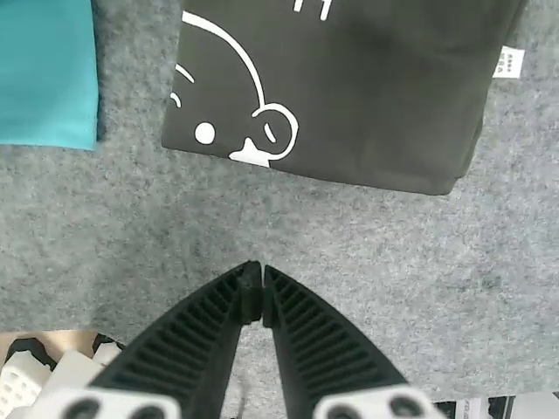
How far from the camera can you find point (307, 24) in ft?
0.633

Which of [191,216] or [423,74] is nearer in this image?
[423,74]

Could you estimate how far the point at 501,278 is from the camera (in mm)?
266

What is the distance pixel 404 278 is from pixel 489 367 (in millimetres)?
104

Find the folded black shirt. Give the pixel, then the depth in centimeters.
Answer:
[349,88], 20.0 centimeters

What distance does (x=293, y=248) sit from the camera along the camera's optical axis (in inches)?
9.80

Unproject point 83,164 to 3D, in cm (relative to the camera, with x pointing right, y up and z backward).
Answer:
(-11.5, 2.6, -22.2)

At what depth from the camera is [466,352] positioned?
28.6 centimetres

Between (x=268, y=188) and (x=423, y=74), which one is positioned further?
(x=268, y=188)

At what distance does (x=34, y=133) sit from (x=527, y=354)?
14.00 inches

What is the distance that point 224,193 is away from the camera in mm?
233

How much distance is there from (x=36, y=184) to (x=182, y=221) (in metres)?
0.083

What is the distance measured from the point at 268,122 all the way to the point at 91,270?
0.142 metres

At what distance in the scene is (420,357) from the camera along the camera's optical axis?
0.285 meters

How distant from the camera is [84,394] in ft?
0.237

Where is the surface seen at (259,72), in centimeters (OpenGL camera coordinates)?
(-1.4, 6.9, -19.8)

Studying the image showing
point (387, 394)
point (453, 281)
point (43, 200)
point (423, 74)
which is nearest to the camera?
point (387, 394)

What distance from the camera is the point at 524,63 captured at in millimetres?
220
